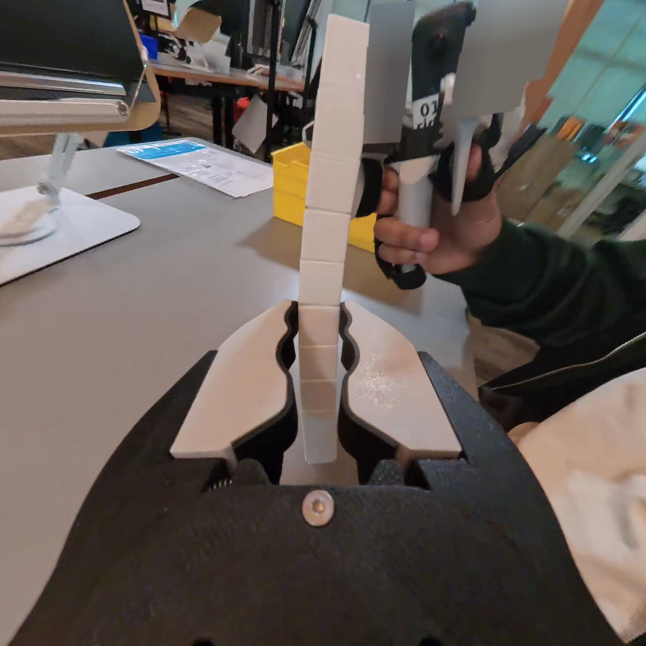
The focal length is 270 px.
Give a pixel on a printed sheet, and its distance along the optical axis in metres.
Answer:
[202, 165], 0.600 metres

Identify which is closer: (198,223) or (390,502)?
(390,502)

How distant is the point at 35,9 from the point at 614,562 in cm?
60.9

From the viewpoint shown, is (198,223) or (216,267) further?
(198,223)

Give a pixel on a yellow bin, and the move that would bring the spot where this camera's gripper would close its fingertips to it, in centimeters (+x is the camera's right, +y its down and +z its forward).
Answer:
(290, 181), offset (-5.1, -22.2, 29.9)

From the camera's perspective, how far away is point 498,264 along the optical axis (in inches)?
10.69

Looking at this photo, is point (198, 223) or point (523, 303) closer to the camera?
point (523, 303)

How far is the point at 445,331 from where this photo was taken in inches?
14.57

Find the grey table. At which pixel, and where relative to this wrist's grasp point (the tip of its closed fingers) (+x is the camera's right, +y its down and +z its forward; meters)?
[157, 280], offset (-0.189, -0.040, 0.168)

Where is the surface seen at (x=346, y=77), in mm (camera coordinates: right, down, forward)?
(8, -89, 98)

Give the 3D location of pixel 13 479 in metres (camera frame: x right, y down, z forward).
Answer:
(-0.185, 0.094, 0.162)

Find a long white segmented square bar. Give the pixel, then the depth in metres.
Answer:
(332,196), 0.111 metres

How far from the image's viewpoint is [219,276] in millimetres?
343

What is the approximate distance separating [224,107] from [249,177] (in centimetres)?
311.1

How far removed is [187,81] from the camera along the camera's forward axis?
199.0cm

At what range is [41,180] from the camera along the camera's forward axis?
34.5 centimetres

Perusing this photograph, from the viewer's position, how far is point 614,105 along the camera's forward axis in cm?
403.3

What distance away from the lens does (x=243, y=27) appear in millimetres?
910

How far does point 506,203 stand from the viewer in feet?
12.271

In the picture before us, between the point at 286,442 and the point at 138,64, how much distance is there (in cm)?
42.4

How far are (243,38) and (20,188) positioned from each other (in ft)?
3.180
